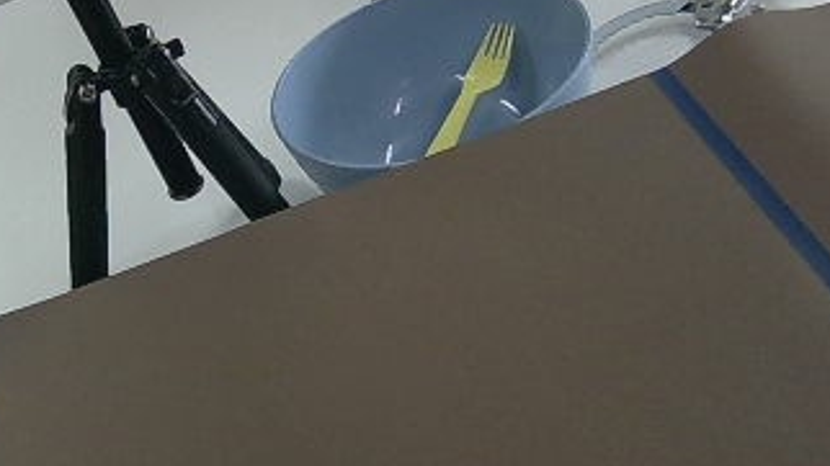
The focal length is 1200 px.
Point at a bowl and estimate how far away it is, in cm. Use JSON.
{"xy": [359, 106], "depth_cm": 78.0}
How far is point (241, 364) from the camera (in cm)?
56.7
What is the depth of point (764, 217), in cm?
52.1
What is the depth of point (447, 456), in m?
0.48
